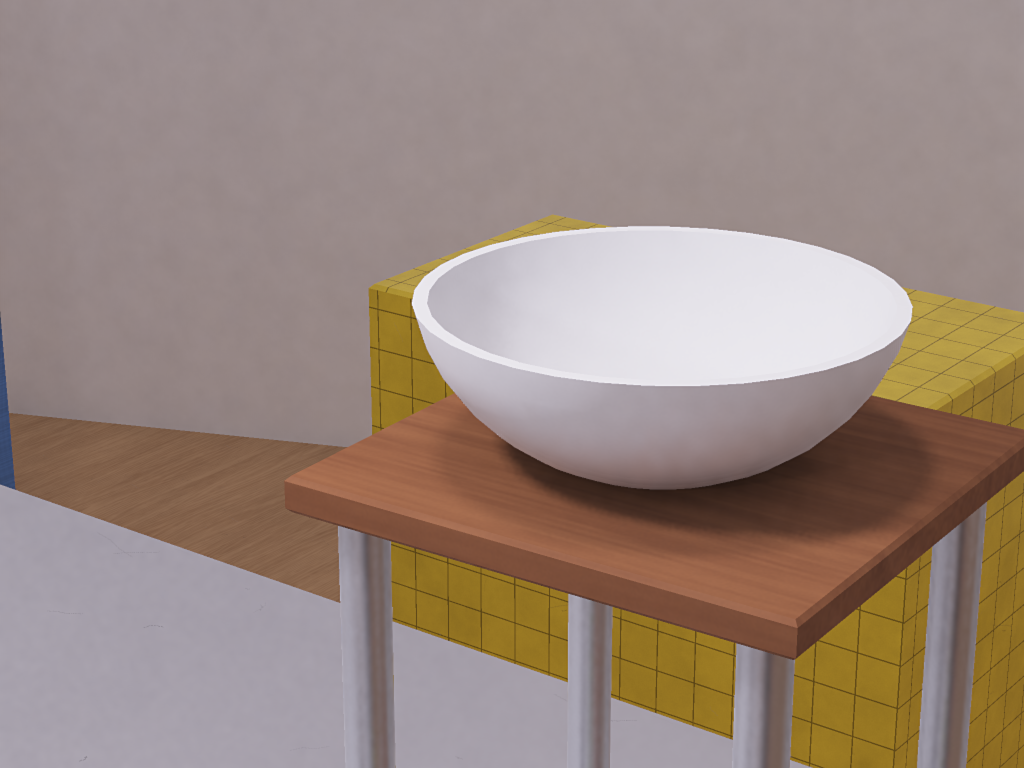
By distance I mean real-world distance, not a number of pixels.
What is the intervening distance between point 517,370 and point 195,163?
3095 mm

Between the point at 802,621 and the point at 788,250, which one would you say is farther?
the point at 788,250

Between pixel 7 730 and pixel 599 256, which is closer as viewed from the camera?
pixel 599 256

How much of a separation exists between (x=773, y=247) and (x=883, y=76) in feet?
8.911

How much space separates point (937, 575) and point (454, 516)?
0.372 feet

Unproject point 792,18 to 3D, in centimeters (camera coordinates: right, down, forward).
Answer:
(38.9, -50.7, 314.8)

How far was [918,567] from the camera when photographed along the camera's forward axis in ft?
6.206

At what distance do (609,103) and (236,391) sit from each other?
2.548ft

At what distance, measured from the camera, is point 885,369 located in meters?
0.440

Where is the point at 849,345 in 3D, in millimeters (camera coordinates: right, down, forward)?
(70, -8, 474)

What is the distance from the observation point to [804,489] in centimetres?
45.0

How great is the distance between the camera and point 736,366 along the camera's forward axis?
492 mm

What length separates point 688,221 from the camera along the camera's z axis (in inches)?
129.47

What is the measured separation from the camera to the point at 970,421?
0.484 m

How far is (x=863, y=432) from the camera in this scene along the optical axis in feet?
1.569

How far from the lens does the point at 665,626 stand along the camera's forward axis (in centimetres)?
204.9

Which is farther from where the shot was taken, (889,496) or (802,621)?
(889,496)
